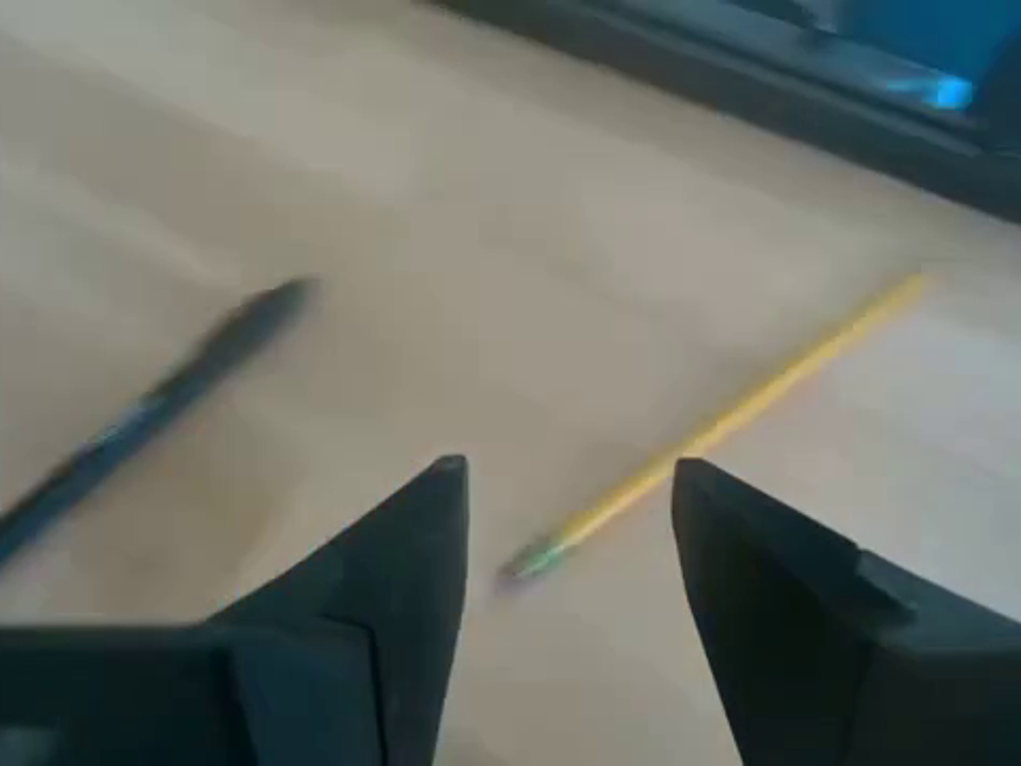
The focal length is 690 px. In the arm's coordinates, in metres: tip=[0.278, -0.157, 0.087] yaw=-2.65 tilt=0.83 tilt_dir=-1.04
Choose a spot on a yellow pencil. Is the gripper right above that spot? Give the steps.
Yellow pencil: at (551, 545)
Spot straight below the gripper: (565, 604)
Offset right in the picture: about -0.003 m
Offset up in the picture: about 0.016 m
Picture right, in the arm's axes = (cos(yaw), sin(yaw)) = (cos(-2.65), sin(-2.65)) = (-0.882, -0.472)
Picture up, in the arm's axes = (-sin(yaw), cos(yaw)) = (0.472, -0.882)
Move = offset right * picture right + offset up * picture up = -0.003 * (-0.882, -0.472) + 0.016 * (0.472, -0.882) = (0.010, -0.013) m
New position = tip + move = (0.278, -0.157) + (0.010, -0.013) = (0.288, -0.170) m
Length of the move = sqrt(0.010^2 + (-0.013)^2) = 0.016 m
Lined up (within 0.02 m)? 0.016 < 0.02, so yes
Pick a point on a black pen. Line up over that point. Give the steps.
Black pen: at (269, 309)
Spot straight below the gripper: (565, 604)
Offset right in the picture: about -0.098 m
Offset up in the picture: about 0.096 m
Picture right, in the arm's axes = (cos(yaw), sin(yaw)) = (cos(-2.65), sin(-2.65)) = (-0.882, -0.472)
Picture up, in the arm's axes = (-sin(yaw), cos(yaw)) = (0.472, -0.882)
Move = offset right * picture right + offset up * picture up = -0.098 * (-0.882, -0.472) + 0.096 * (0.472, -0.882) = (0.132, -0.038) m
New position = tip + move = (0.278, -0.157) + (0.132, -0.038) = (0.410, -0.195) m
Length of the move = sqrt(0.132^2 + (-0.038)^2) = 0.137 m
Lined up before moving (within 0.02 m)? 0.137 >= 0.02, so no
